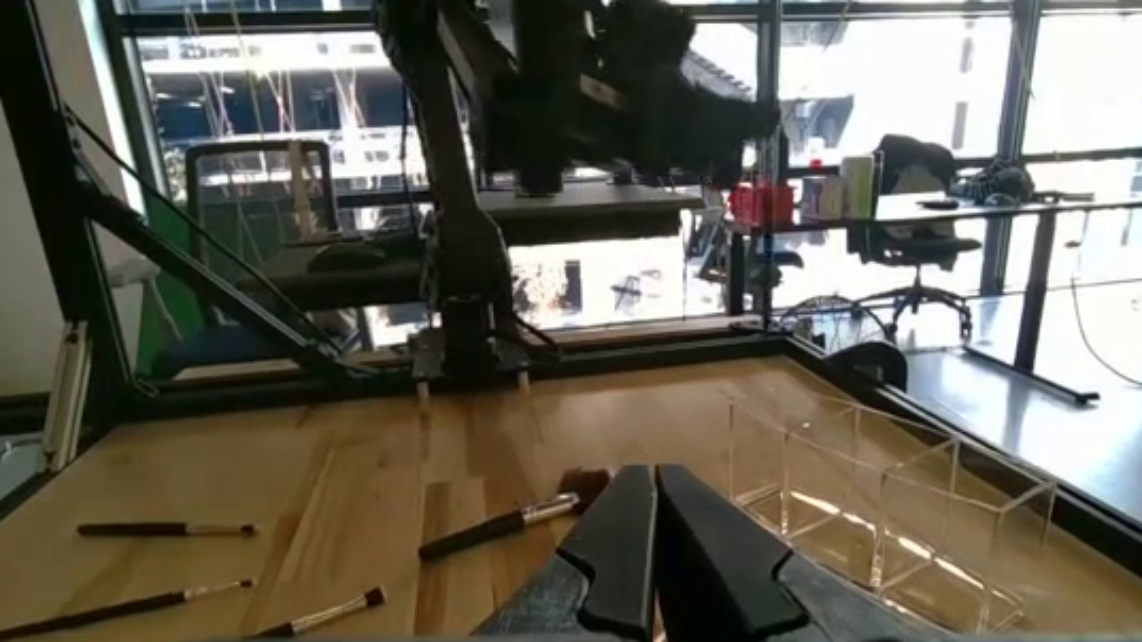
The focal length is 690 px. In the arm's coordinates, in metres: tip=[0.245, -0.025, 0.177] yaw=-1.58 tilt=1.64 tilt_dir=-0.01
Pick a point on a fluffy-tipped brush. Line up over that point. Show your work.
Fluffy-tipped brush: at (583, 481)
Where the gripper would land: below the picture
Offset right in the picture ≈ -0.029 m
Offset up in the picture ≈ 0.372 m
Picture right, in the arm's axes = (cos(yaw), sin(yaw)) = (cos(-1.58), sin(-1.58)) = (-0.009, -1.000)
Picture up, in the arm's axes = (-sin(yaw), cos(yaw)) = (1.000, -0.009)
Move = offset right * picture right + offset up * picture up = -0.029 * (-0.009, -1.000) + 0.372 * (1.000, -0.009) = (0.372, 0.026) m
New position = tip + move = (0.245, -0.025) + (0.372, 0.026) = (0.617, 0.001) m
Distance to move = sqrt(0.372^2 + 0.026^2) = 0.373 m
Already lined up (within 0.02 m)? 0.373 >= 0.02, so no
